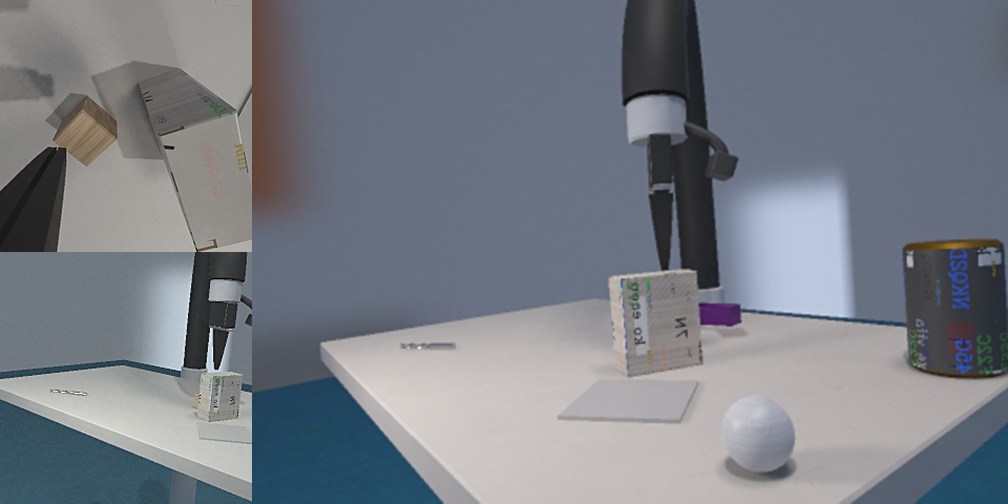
Q: Need depth of point (x=245, y=143) from the camera.
A: ~22.2 cm
Q: More than 25 cm between the camera and the block at (x=87, y=131)? (yes/no)
A: no
Q: What's the depth of the box at (x=202, y=158) in this frame?
A: ~11.6 cm
Q: Is the camera closer to point (x=127, y=220) than to point (x=172, y=94)? (yes/no)
A: no
Q: Checking: how far is point (x=214, y=242) from my camera right now?
A: ~14.0 cm
